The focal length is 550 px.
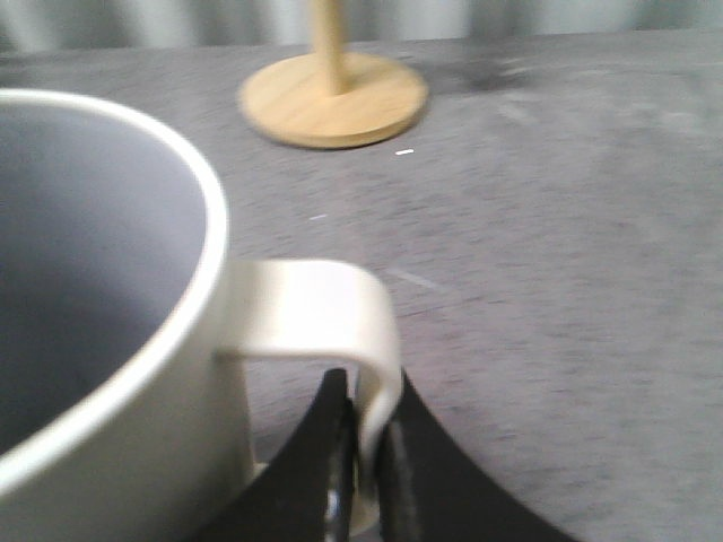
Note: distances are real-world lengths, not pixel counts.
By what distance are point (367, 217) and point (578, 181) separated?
117mm

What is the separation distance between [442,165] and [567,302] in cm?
12.1

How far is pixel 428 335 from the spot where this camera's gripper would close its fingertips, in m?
0.11

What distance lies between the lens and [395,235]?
274 mm

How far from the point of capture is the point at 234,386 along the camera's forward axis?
0.292 ft

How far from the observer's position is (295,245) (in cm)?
27.2

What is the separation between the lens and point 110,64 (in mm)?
485

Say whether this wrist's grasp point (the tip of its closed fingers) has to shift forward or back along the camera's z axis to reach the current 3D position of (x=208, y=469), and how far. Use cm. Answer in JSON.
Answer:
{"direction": "back", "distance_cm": 3.0}

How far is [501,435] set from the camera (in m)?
0.19

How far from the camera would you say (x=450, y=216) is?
11.16 inches

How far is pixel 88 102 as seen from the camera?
0.09 meters

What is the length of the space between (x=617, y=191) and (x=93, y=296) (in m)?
0.26

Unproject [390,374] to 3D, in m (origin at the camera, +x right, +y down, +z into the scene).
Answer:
(0.004, 0.017, 0.084)

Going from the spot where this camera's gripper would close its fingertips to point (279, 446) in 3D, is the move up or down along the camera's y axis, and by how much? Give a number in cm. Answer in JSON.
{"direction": "down", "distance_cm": 3.1}

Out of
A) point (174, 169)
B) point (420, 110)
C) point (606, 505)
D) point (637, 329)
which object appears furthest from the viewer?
point (420, 110)

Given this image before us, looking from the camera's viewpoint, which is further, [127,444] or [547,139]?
[547,139]

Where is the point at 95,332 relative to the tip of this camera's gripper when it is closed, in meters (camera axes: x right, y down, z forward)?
(-0.063, -0.015, 0.012)

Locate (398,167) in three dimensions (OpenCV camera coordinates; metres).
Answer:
(0.019, -0.054, 0.323)

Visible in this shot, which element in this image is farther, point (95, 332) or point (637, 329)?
point (637, 329)

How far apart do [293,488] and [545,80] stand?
0.39 meters

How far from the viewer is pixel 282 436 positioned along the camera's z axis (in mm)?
191

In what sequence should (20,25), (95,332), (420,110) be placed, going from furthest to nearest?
(20,25)
(420,110)
(95,332)

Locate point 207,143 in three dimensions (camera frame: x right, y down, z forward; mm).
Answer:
(-103, -75, 358)

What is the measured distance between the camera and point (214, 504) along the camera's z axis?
0.10 m

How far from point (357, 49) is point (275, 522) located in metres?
0.46

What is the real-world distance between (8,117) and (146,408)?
0.06m

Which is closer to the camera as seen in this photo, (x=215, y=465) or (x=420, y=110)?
(x=215, y=465)
